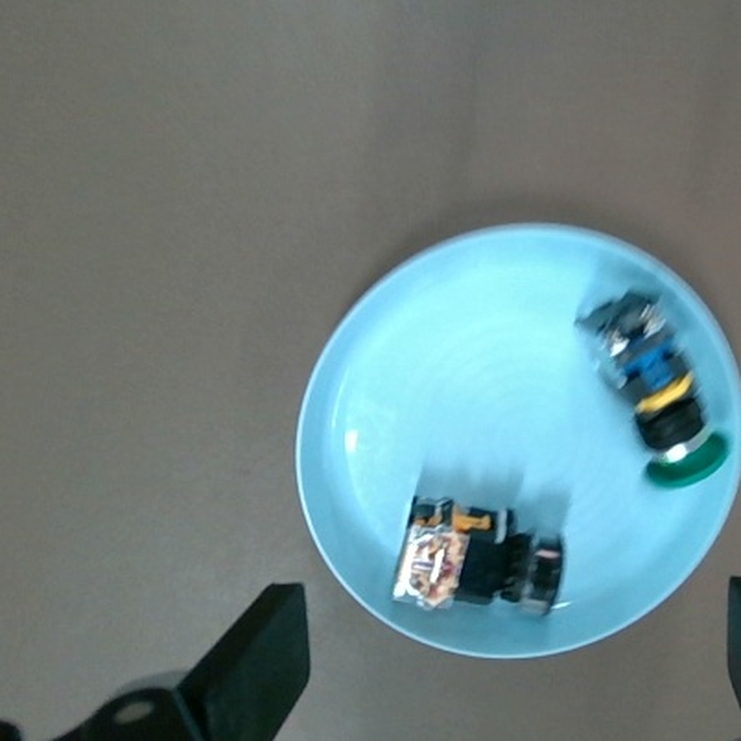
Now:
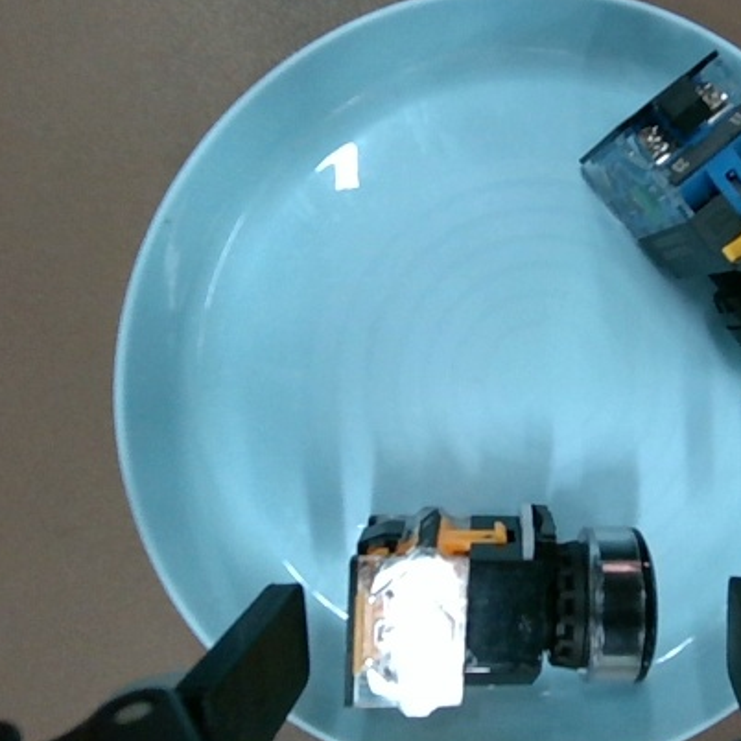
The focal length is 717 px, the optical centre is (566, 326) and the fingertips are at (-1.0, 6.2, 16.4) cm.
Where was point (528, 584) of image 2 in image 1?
[497, 555]
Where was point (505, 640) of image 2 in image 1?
[478, 581]
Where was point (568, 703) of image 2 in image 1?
[504, 619]
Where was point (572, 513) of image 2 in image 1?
[527, 516]
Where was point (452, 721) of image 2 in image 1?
[441, 616]
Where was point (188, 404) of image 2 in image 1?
[329, 422]
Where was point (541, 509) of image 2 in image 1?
[511, 513]
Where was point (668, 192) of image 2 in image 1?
[615, 369]
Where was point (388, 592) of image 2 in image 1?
[422, 545]
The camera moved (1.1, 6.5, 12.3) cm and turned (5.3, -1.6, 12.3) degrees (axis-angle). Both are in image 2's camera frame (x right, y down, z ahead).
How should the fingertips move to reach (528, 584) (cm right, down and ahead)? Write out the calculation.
Same point in image 1: (497, 555)
Lens distortion: small
Without the rotation = (497, 555) rotated by (-5.3, 1.6, -12.3) degrees = (574, 637)
Parallax in y = 637 - 584 = 53 px
Pixels from centre = 637 - 326 = 311 px
Depth = (focal length × move down - pixels from centre × move ahead) / parallax = (717 × 6.5 - 311 × 12.3) / 53 = (4660.5 - 3825.3) / 53 = 835.2 / 53 = 15.8 cm
Right of the camera = (x - centre x) × depth / focal length = (528 - 566) × 15.8 / 717 = -0.8 cm
Down from the camera = (y - centre y) × depth / focal length = (584 - 326) × 15.8 / 717 = 5.7 cm
Offset = (right, down, depth) - fingertips = (-0.8, 5.7, 15.8) - (-1.0, 6.2, 16.4) = (0.2, -0.5, -0.6) cm
Is that point where the fingertips would close? yes
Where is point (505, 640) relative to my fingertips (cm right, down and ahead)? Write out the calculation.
Same point in image 1: (478, 581)
Lens distortion: small
Without the rotation = (478, 581) rotated by (-5.3, 1.6, -12.3) degrees = (561, 669)
Parallax in x = 561 - 505 = 56 px
Pixels from centre = 561 - 566 = -5 px
Depth = (focal length × move right - pixels from centre × move ahead) / parallax = (717 × 1.1 - (-5) × 12.3) / 56 = (788.7 - (-61.5)) / 56 = 850.2 / 56 = 15.2 cm
Right of the camera = (x - centre x) × depth / focal length = (505 - 566) × 15.2 / 717 = -1.3 cm
Down from the camera = (y - centre y) × depth / focal length = (640 - 326) × 15.2 / 717 = 6.7 cm
Offset = (right, down, depth) - fingertips = (-1.3, 6.7, 15.2) - (-1.0, 6.2, 16.4) = (-0.3, 0.5, -1.2) cm
Is that point where the fingertips would close? yes
